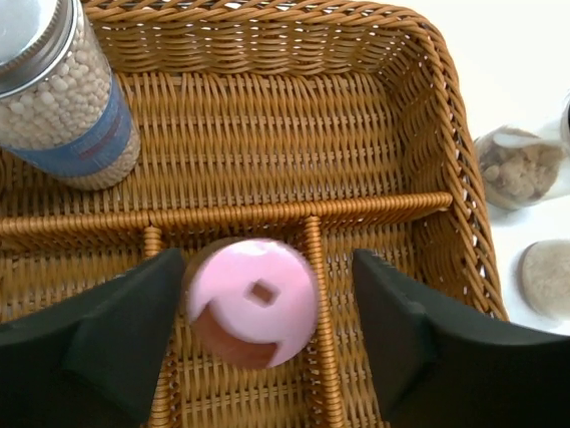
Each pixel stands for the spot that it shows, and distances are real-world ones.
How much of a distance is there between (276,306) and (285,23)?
0.18 m

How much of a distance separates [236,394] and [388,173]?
7.00 inches

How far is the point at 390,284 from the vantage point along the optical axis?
10.5 cm

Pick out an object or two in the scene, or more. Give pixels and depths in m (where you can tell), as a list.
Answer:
- brown wicker divided tray (265, 8): 0.228 m
- small pink-capped glass jar (251, 298)

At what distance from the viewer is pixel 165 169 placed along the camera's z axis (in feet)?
0.83

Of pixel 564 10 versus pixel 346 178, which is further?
pixel 564 10

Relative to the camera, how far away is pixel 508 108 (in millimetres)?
326

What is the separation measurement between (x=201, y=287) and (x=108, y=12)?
6.61 inches

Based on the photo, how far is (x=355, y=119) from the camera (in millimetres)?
281

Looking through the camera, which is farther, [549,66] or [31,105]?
[549,66]

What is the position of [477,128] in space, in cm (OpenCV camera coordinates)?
(15.5, -6.9, 31.6)

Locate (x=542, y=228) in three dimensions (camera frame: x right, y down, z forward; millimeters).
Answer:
(204, 11, 310)

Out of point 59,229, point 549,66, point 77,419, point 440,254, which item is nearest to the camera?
point 77,419

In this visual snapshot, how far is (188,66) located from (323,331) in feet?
0.62

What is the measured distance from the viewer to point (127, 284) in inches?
4.10

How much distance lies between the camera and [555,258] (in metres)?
0.29

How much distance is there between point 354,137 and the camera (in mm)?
280

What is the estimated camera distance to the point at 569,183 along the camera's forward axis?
0.804 ft
